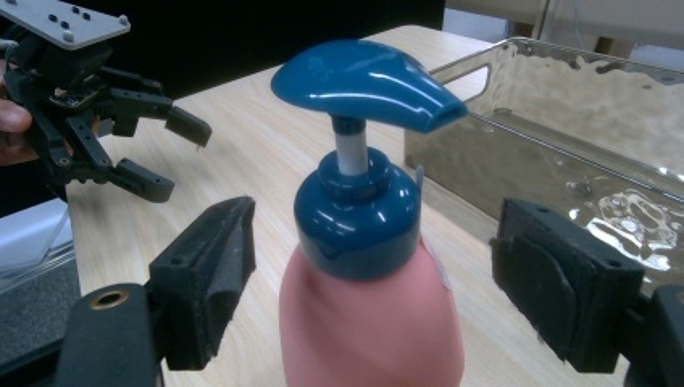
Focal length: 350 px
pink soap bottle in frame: Yes
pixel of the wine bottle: Not found
